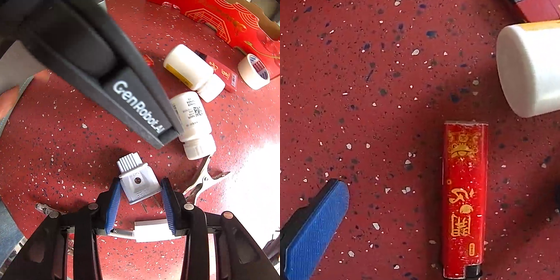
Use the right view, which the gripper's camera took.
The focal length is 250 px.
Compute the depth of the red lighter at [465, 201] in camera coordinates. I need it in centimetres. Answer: 10.3 centimetres
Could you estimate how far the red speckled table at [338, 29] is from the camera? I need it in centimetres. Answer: 11.9 centimetres
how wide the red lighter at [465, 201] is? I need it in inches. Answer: 0.8 inches
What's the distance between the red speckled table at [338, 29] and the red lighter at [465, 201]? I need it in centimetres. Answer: 10.8 centimetres
